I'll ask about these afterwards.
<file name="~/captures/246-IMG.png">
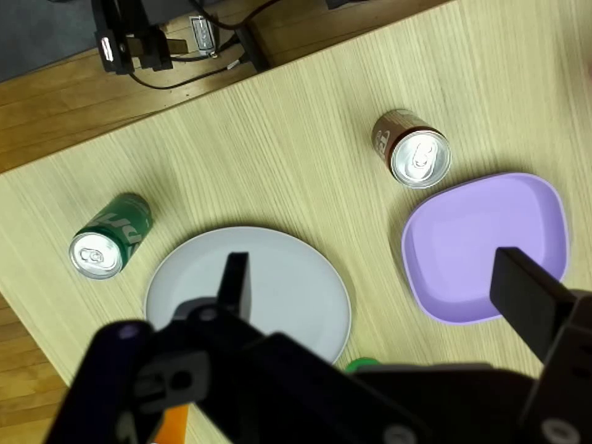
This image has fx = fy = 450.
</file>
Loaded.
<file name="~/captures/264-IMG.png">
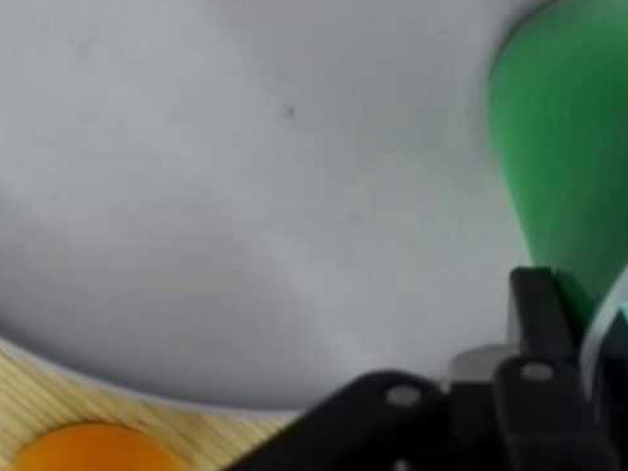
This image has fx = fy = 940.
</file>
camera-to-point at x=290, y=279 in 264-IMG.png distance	26.9 cm.
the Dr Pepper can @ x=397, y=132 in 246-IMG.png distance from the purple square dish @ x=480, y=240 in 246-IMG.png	20.7 cm.
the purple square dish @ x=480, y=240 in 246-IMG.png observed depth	55.1 cm.
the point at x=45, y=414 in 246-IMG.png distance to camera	171.9 cm.
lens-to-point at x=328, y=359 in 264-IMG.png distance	28.1 cm.
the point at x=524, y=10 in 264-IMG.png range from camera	23.8 cm.
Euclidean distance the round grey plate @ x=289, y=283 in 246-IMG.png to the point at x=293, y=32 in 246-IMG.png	86.4 cm.
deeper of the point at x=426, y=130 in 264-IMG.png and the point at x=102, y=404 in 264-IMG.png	The point at x=102, y=404 in 264-IMG.png.
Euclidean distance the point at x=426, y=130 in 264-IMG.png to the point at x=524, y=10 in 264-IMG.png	4.0 cm.
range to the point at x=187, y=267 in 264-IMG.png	26.6 cm.
